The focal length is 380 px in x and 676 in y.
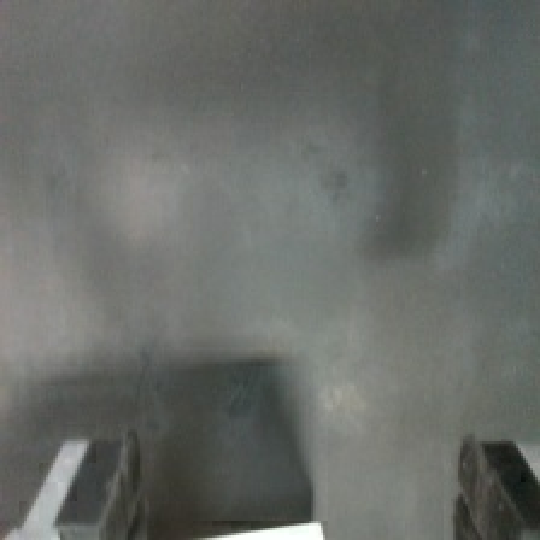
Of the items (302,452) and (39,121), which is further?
(302,452)

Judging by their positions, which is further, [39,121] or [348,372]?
[348,372]

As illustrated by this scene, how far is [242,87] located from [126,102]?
0.085 ft

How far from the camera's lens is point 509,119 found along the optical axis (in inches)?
3.95

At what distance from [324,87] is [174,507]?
0.078m

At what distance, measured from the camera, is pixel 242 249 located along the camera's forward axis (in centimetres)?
9.7

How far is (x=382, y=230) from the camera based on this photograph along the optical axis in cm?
10.2

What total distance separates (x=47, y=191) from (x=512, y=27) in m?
0.114

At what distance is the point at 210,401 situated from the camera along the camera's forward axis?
0.346 feet

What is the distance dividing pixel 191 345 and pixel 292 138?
0.040 m

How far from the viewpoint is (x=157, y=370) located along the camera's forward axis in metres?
0.101

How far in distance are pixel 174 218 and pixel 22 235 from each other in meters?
0.034

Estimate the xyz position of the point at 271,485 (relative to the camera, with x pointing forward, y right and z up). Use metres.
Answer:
(0.115, -0.001, -0.037)

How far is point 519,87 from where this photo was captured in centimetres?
9.9

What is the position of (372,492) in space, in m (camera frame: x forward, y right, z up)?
(0.121, 0.031, -0.041)

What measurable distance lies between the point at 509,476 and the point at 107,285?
0.091 meters

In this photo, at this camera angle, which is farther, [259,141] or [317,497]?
[317,497]

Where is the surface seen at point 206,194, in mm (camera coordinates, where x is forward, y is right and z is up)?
(93, -17, 10)

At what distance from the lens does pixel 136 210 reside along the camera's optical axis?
3.59 inches

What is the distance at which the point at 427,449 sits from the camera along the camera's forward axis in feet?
0.396

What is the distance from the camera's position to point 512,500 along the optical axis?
0.236 ft
